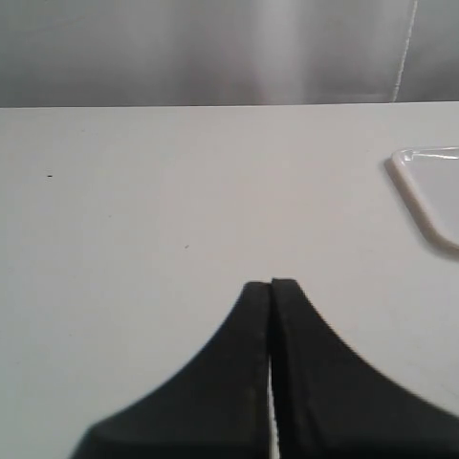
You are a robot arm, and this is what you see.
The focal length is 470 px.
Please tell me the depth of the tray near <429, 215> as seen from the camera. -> 43.7 centimetres
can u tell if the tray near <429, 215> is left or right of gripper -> right
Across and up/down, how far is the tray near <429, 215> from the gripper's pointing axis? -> 15.1 centimetres right, 8.8 centimetres down
